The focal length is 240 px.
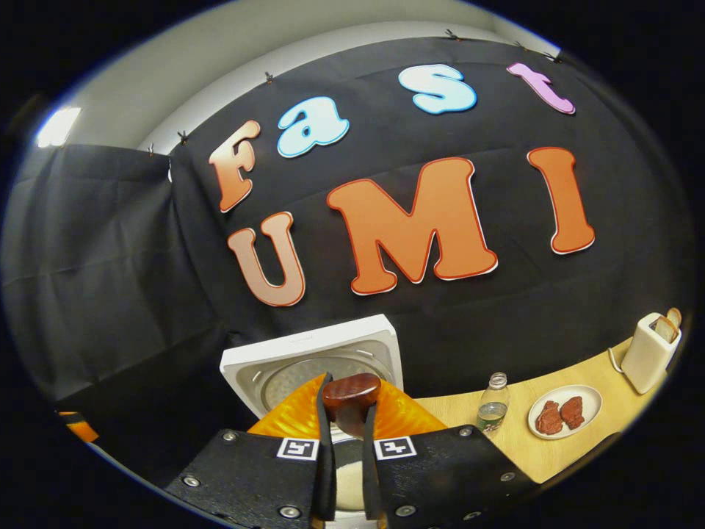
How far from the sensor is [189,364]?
62.8 centimetres

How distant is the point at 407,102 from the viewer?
488 millimetres

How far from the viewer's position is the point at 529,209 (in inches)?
17.46

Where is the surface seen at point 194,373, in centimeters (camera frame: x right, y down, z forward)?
(-57.4, 45.1, 63.0)

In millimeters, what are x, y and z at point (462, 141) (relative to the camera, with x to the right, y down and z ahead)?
(278, -351, 468)

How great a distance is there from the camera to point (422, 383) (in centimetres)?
59.9

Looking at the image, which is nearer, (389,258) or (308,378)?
(308,378)

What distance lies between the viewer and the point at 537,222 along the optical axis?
441 mm

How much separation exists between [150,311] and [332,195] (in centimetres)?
75.2

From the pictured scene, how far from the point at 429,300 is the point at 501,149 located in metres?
0.49

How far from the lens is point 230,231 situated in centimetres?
76.8

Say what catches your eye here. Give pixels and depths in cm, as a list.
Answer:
- lid (312, 359): 26.9 cm
- wooden spoon (351, 397): 8.4 cm

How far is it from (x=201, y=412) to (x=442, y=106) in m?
1.37

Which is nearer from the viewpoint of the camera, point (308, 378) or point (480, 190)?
point (308, 378)

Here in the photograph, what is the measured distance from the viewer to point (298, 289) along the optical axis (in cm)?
69.8

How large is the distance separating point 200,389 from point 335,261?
739 millimetres

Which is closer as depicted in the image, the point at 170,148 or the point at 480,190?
the point at 480,190

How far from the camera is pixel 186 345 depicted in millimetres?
654
